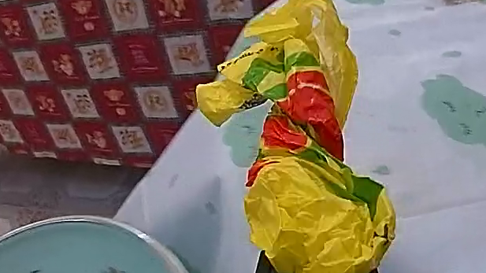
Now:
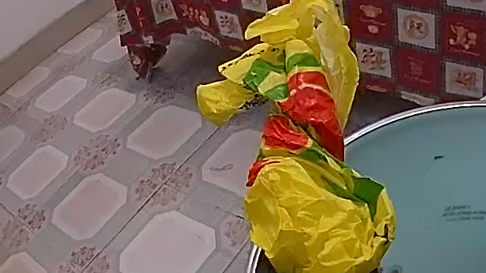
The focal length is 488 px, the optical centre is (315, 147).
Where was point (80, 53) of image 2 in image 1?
out of view
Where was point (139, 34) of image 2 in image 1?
out of view
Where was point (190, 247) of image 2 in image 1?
out of view
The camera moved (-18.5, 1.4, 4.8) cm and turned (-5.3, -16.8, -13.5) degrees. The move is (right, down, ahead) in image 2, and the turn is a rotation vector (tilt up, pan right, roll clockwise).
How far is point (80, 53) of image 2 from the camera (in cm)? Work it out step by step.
In image 1: out of view, so can't triangulate
Estimated depth ≈ 178.6 cm
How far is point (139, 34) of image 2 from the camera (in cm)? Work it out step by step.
In image 1: out of view, so can't triangulate
Estimated depth ≈ 132.5 cm
